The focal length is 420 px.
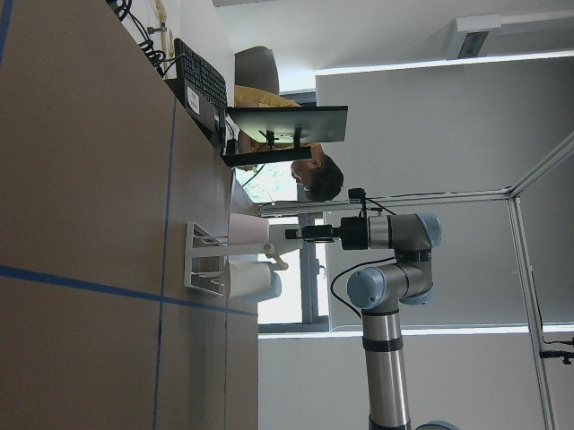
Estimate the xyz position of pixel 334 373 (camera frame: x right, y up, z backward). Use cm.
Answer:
(26.8, -89.6, -239.8)

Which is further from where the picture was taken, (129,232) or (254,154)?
(254,154)

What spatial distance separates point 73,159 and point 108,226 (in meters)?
0.11

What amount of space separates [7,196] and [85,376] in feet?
0.78

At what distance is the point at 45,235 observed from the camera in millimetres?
445

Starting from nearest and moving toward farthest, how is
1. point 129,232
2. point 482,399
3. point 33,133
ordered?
point 33,133, point 129,232, point 482,399

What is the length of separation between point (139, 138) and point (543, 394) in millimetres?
1362

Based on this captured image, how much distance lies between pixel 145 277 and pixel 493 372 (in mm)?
2226

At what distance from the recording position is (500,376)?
2.26 meters

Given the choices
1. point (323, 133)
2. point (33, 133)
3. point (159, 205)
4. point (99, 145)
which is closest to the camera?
point (33, 133)

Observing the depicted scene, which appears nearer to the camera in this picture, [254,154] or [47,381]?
[47,381]

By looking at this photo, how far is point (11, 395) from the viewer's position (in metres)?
0.39

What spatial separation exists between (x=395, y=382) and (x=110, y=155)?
65.3 centimetres

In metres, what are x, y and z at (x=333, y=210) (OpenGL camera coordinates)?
(0.167, 0.027, -1.521)

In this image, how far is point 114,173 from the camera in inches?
23.15

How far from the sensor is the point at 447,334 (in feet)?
7.70

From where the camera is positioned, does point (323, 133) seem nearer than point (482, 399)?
Yes

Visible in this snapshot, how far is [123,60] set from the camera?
24.89 inches

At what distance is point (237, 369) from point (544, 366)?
0.94m

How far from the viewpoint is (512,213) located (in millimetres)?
1420

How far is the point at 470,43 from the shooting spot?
8.392 ft

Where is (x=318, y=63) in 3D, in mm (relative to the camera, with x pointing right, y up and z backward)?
(214, 1055, -2848)

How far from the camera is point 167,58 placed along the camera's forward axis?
105.5 cm
